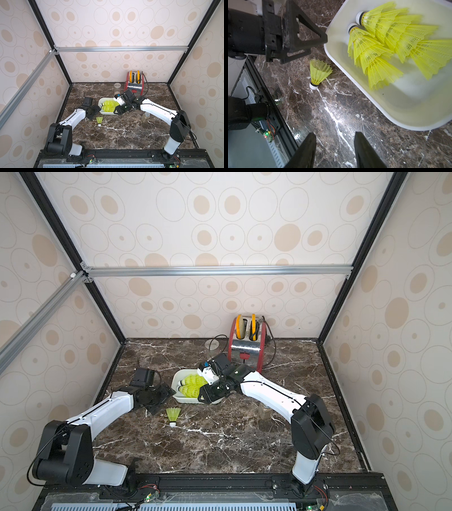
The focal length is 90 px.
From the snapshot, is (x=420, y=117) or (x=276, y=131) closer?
(x=420, y=117)

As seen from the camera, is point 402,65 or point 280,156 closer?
point 402,65

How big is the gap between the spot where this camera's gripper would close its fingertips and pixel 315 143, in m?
0.03

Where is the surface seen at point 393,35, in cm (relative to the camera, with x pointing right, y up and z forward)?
(9.2, 7.9, 17.0)

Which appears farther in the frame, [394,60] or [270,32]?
[394,60]

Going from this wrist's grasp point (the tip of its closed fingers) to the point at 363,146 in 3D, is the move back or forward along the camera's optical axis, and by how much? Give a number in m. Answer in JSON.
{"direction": "back", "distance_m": 0.020}

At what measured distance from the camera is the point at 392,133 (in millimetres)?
207

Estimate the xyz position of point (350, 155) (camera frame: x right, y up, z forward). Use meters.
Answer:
(0.025, -0.168, 0.238)

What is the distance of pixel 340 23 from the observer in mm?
218

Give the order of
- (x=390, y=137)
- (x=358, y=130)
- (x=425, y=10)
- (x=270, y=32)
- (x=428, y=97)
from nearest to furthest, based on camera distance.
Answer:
(x=270, y=32), (x=425, y=10), (x=428, y=97), (x=390, y=137), (x=358, y=130)

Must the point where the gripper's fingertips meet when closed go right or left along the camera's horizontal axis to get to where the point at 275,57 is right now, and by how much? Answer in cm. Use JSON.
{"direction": "left", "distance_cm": 10.7}

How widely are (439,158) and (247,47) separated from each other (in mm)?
364

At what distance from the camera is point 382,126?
215mm

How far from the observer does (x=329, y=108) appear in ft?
0.88

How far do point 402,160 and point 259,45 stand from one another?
32.7 centimetres

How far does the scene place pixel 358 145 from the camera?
0.282 feet

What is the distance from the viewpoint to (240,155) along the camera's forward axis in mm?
438

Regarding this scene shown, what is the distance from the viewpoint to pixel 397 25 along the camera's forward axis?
0.16 m

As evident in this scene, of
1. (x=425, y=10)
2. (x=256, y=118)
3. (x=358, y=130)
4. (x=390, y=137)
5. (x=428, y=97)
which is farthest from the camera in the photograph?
(x=256, y=118)

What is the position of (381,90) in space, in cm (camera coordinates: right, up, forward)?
(9.4, -1.5, 21.7)

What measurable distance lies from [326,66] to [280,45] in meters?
0.14

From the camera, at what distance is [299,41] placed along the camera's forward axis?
13.8 cm

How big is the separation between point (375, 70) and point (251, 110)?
0.41m

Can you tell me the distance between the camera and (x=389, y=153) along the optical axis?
20.7 centimetres

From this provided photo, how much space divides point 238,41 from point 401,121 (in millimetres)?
261

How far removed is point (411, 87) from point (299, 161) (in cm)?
22.1

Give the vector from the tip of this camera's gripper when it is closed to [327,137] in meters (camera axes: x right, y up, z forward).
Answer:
(-0.033, -0.093, 0.171)
